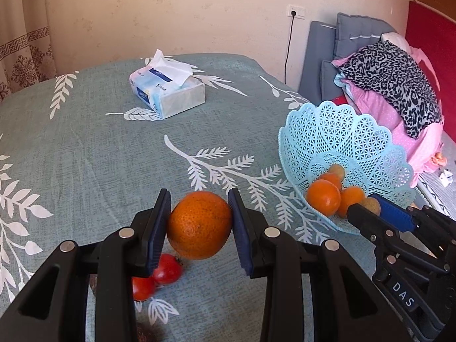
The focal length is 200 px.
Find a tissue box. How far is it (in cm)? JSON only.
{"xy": [161, 94], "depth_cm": 30.3}
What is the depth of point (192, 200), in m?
0.103
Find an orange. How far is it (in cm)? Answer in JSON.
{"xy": [200, 223], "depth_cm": 9.5}
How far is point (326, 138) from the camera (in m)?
0.277
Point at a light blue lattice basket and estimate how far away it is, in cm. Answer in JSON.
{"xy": [326, 134], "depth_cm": 27.6}
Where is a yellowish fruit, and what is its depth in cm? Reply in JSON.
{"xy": [336, 169], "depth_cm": 21.9}
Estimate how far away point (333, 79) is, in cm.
117.3
